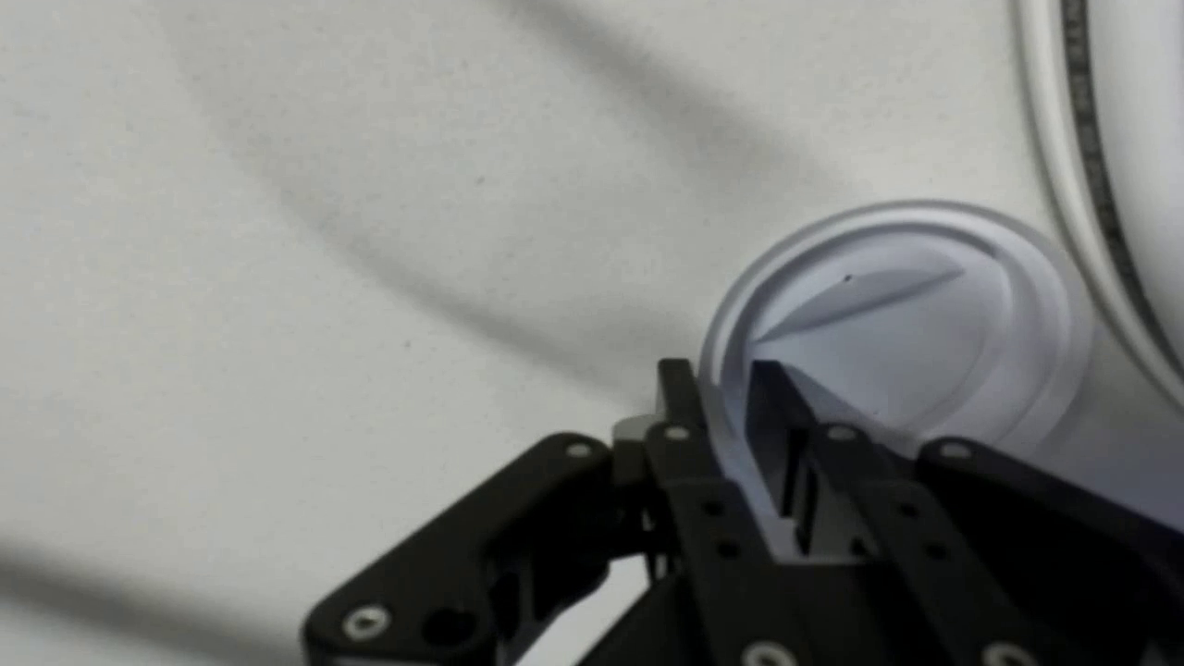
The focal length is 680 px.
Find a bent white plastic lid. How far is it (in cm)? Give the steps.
Position in the image: (914, 303)
Endpoints: (708, 338), (1092, 322)
Size in pixels = √((1092 − 708)² + (338 − 322)²) = 384 px
True size ≈ 9.0 cm
Distance from the camera = focal length × true size / size in pixels = 680 × 9.0 / 384 = 15.9 cm
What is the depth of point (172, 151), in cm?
14.7
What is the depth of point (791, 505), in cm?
13.9
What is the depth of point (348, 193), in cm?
15.1
